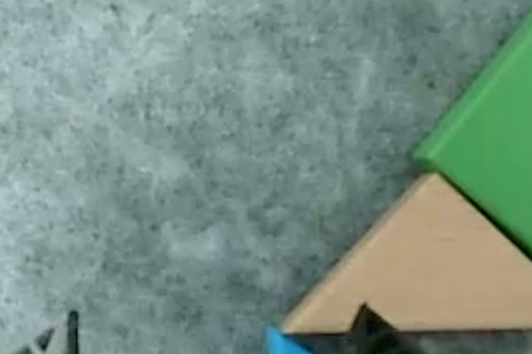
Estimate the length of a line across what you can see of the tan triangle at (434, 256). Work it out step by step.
Actual span ≈ 2.4 cm
Opposite edges: (432, 174), (436, 330)
Apparent span = √((436 − 432)² + (330 − 174)²) = 156 px
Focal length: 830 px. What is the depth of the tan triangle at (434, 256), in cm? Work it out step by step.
Distance from the camera = focal length × actual span / apparent span = 830 × 2.4 / 156 = 12.8 cm
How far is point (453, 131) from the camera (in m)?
0.13
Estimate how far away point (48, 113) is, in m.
0.14
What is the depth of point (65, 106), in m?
0.14
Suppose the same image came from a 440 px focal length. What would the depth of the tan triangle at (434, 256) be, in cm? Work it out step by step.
Distance from the camera = focal length × actual span / apparent span = 440 × 2.4 / 156 = 6.8 cm
